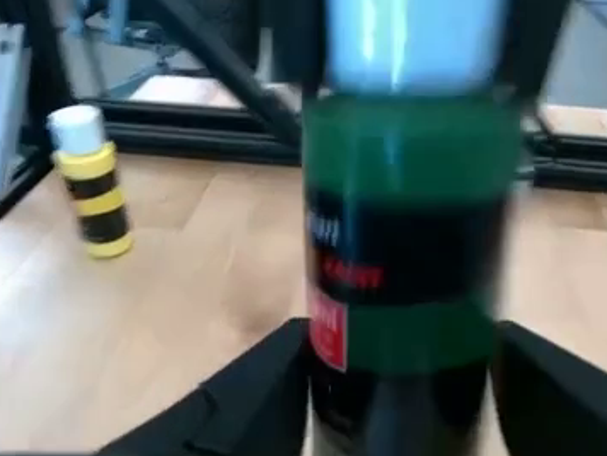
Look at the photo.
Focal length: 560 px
To slide the green bottle seen at [411, 157] toward the centre of the photo, which side of it should I push, left or right?
right

Under the rule 'ignore the green bottle seen at [411, 157] unless it is the nearer of it and the white cap seen at [74, 123] to the lens', is the green bottle seen at [411, 157] ignored?
no

Pulled directly away from the camera, would the white cap seen at [74, 123] lead the way ahead of the green bottle seen at [411, 157]?
yes

Using pixel coordinates with the origin at the top-left corner, does the green bottle seen at [411, 157] have a smaller x value than the white cap seen at [74, 123]?
no

The white cap seen at [74, 123] lands on which side, left or right, if the image is flipped side-to-side?
right

